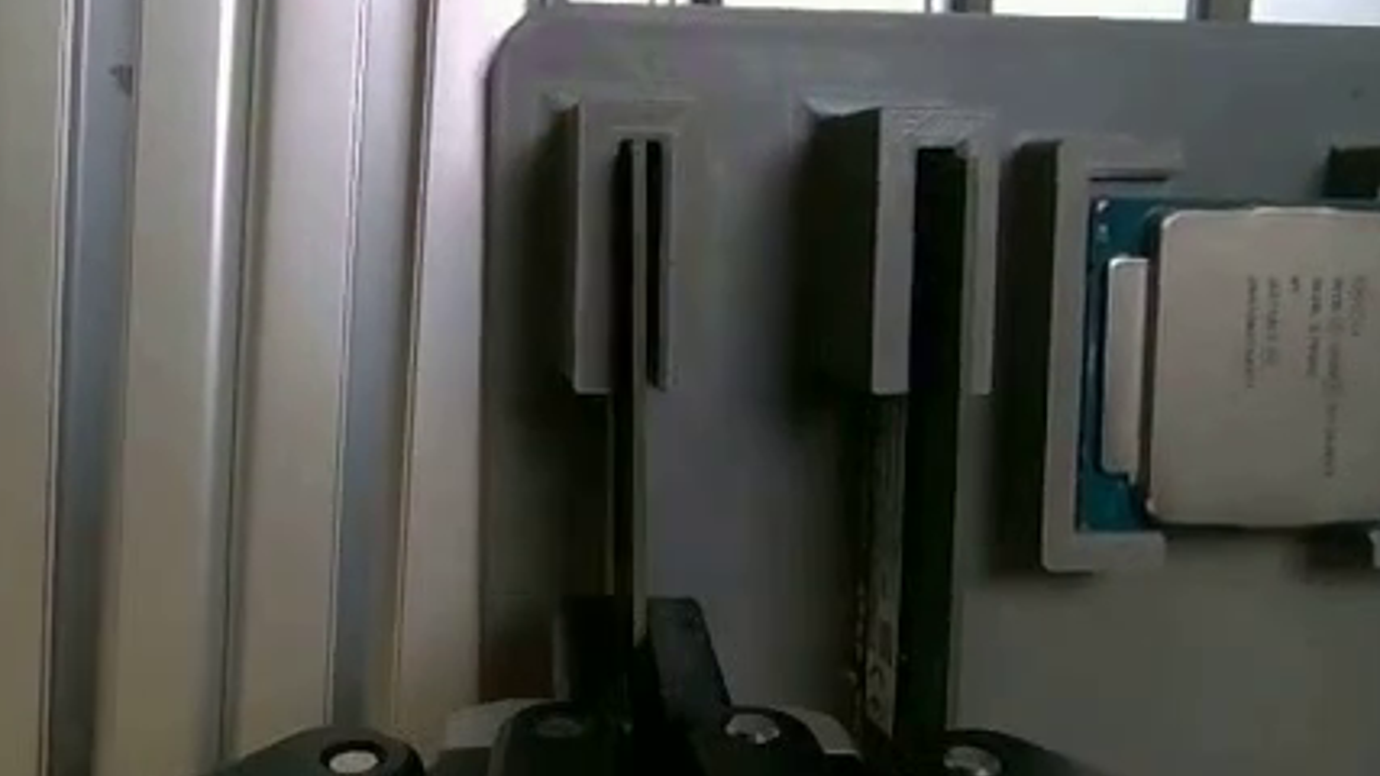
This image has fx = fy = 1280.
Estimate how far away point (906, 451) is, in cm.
16.1
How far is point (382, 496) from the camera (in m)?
0.183
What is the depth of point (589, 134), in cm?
15.5
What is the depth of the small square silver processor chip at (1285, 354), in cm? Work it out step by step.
Physical size ~ 4.2 cm
Opposite edges: (1276, 524), (1294, 208)
Size in the image = sqrt((1294 - 1276)**2 + (524 - 208)**2) = 317 px
Distance = focal length * physical size / size in the image = 1280 * 4.2 / 317 = 17.0 cm
